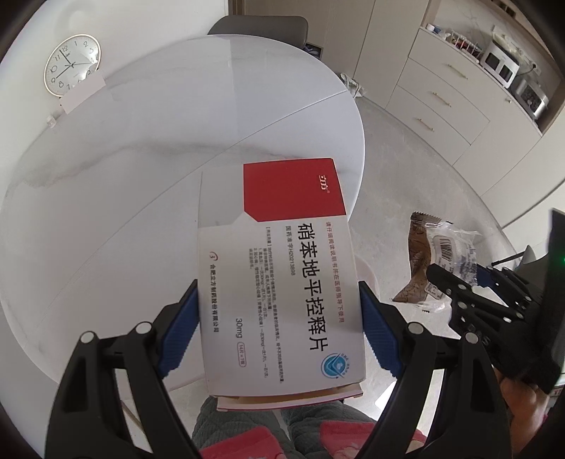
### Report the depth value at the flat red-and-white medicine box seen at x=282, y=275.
10.0 cm

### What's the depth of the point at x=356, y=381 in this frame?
8.2 cm

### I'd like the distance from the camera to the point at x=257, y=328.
9.1 cm

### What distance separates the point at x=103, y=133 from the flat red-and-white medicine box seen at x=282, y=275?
56.5 cm

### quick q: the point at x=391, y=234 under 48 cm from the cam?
no

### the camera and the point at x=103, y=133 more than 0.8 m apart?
no

